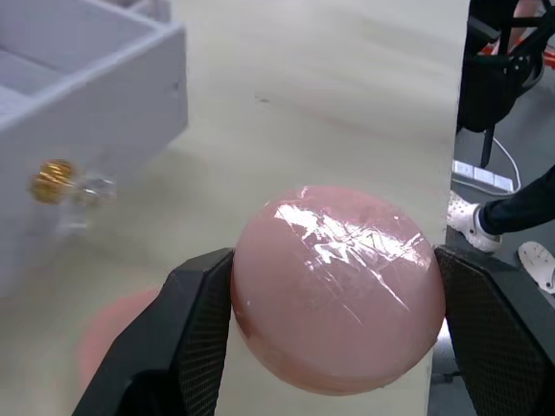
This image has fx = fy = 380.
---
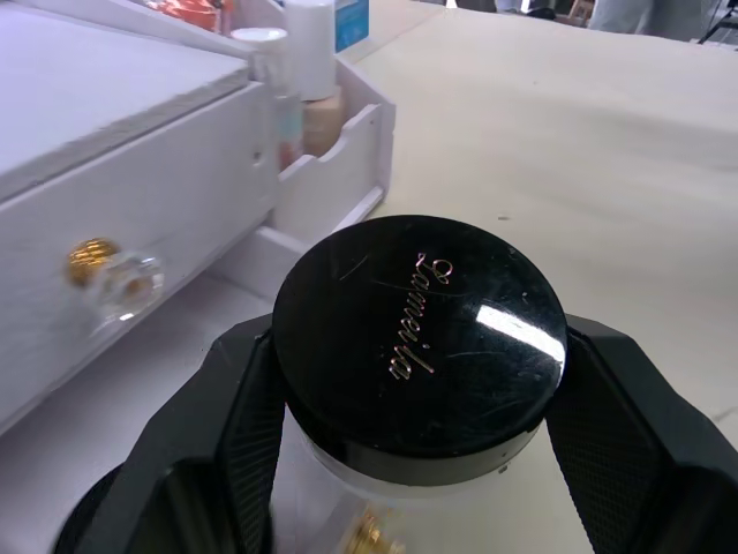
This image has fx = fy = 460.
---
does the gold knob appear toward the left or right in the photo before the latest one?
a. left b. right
a. left
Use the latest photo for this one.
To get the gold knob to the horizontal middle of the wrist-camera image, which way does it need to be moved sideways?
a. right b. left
a. right
